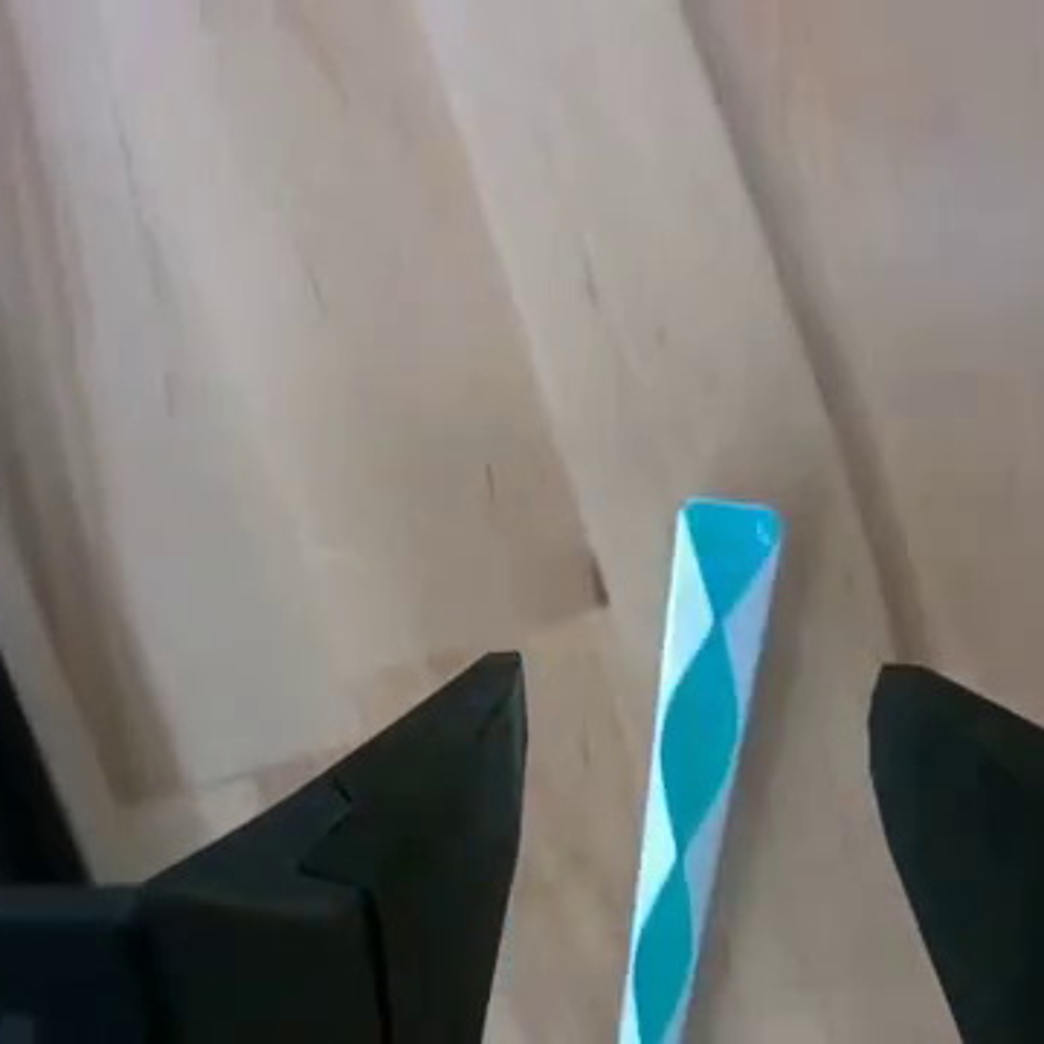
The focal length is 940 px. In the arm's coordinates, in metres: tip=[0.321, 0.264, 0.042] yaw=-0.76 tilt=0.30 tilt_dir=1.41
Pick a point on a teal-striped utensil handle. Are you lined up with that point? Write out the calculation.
Teal-striped utensil handle: at (700, 761)
Going straight down, the gripper lands at: (714, 655)
Offset right in the picture ≈ -0.001 m
Offset up in the picture ≈ -0.015 m
Picture right, in the arm's axes = (cos(yaw), sin(yaw)) = (cos(-0.76), sin(-0.76)) = (0.725, -0.689)
Picture up, in the arm's axes = (-sin(yaw), cos(yaw)) = (0.689, 0.725)
Move = offset right × picture right + offset up × picture up = -0.001 × (0.725, -0.689) + (-0.015) × (0.689, 0.725) = (-0.011, -0.010) m
Goal = tip + move = (0.321, 0.264) + (-0.011, -0.010) = (0.310, 0.254) m
Length of the move = √((-0.011)² + (-0.010)²) = 0.015 m
Lined up (within 0.02 m)? 0.015 < 0.02, so yes
